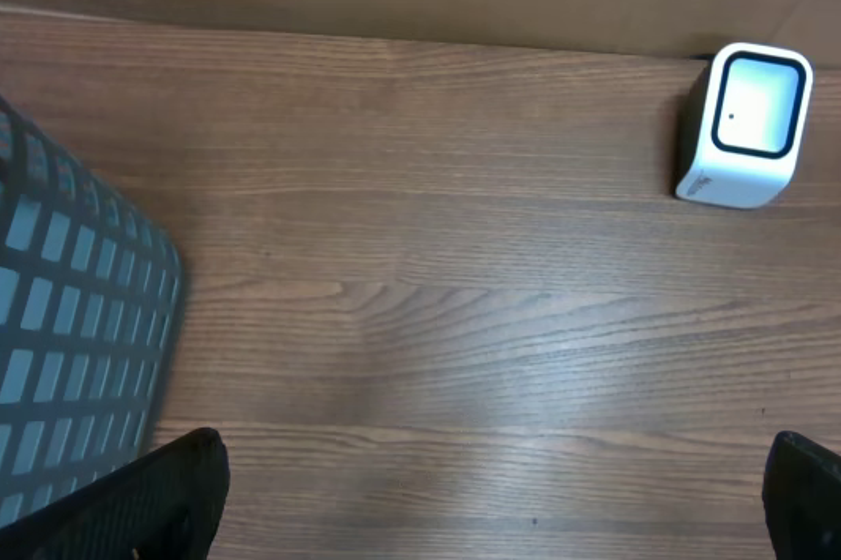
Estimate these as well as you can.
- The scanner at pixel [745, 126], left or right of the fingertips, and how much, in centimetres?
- Something like 21.9 cm right.
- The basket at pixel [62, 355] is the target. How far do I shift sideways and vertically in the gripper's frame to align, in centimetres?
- It's 23.6 cm left and 9.0 cm down in the gripper's frame.
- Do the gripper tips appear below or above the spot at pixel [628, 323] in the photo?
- In the photo, the gripper tips are below the spot at pixel [628, 323].
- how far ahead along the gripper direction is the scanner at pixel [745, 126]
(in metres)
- Looks like 0.381 m.
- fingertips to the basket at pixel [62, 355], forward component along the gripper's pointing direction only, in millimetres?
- I'd say 161 mm.
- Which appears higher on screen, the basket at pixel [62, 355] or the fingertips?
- In the photo, the basket at pixel [62, 355] appears higher than the fingertips.
